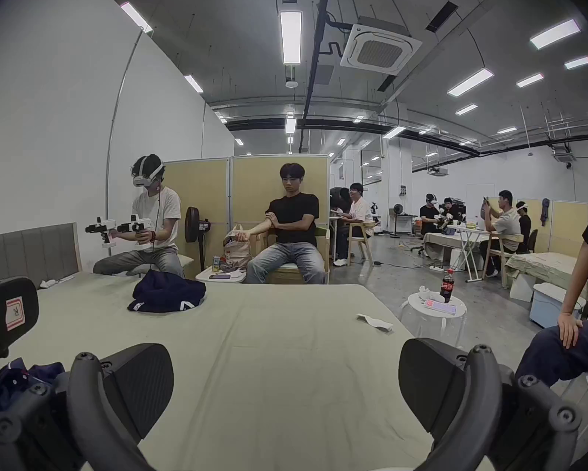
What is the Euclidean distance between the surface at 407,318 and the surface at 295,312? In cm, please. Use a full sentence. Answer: The actual distance between the surface at 407,318 and the surface at 295,312 is close to 57.2 centimeters.
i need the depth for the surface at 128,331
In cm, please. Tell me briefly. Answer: The depth of the surface at 128,331 is 51.7 centimeters.
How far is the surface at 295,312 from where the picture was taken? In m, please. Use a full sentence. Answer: Measured from the camera, the surface at 295,312 is 0.784 meters away.
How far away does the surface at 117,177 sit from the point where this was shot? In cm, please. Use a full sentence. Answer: The distance from the camera to the surface at 117,177 is 151.7 centimeters.
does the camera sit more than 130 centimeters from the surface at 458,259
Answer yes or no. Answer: yes
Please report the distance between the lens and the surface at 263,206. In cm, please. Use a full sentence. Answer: From the viewpoint of this photo, the surface at 263,206 is 208.5 centimeters away.
